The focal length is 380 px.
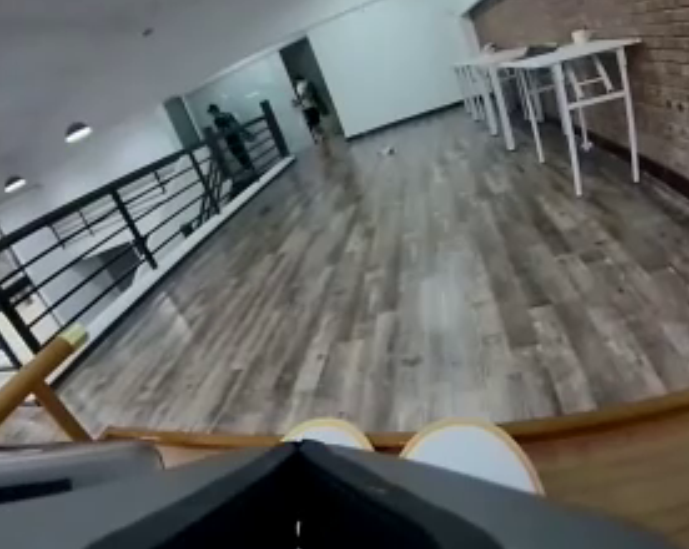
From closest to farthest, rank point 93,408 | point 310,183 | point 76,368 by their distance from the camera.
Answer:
point 93,408 → point 76,368 → point 310,183

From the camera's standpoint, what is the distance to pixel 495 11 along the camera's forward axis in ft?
11.89

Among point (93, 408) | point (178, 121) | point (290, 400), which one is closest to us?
point (290, 400)

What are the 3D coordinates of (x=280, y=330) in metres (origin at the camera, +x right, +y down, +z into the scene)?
(-0.307, 0.276, 1.812)

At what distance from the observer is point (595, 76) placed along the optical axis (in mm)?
1793

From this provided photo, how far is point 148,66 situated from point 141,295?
14.032ft

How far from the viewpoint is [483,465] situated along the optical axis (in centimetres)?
24.0

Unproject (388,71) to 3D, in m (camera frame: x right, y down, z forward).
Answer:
(0.706, -3.045, 5.295)

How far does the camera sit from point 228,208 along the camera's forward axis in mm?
4719

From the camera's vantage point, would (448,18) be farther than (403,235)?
Yes

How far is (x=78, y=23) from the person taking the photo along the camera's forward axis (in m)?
3.63

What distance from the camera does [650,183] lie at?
1.77 m

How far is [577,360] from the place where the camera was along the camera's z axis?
1073mm

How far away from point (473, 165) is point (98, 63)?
5.47 metres

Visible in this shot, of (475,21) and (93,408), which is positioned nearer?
(93,408)

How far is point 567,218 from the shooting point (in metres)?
1.79

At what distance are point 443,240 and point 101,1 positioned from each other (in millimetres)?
5010

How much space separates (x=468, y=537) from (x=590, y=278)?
1598mm

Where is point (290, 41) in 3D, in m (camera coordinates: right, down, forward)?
(-0.758, -3.584, 5.200)

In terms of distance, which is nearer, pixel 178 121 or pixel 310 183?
pixel 310 183

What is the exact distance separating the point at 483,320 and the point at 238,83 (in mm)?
5414

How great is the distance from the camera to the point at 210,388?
1.57 m

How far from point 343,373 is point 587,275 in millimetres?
1026
